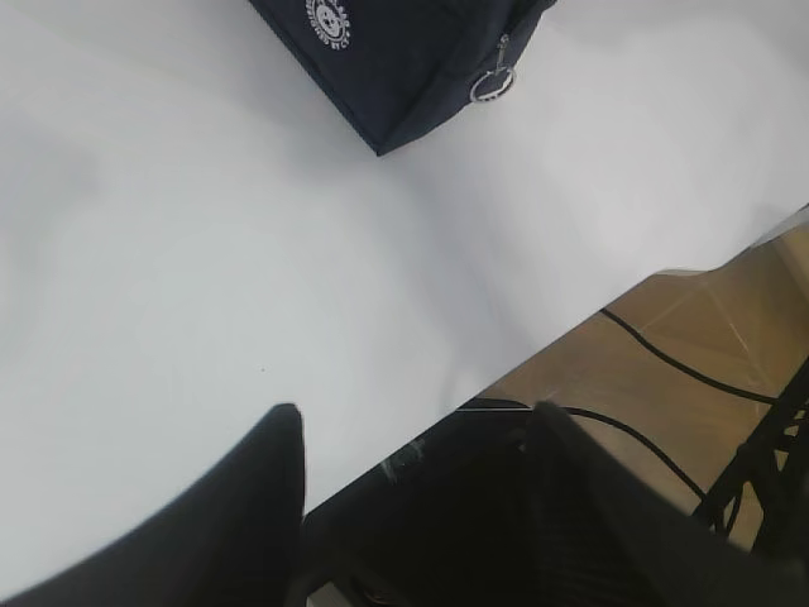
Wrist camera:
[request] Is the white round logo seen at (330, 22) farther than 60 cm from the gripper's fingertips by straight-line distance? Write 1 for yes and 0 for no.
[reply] 0
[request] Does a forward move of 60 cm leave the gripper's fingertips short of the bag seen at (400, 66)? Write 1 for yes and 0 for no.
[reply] 0
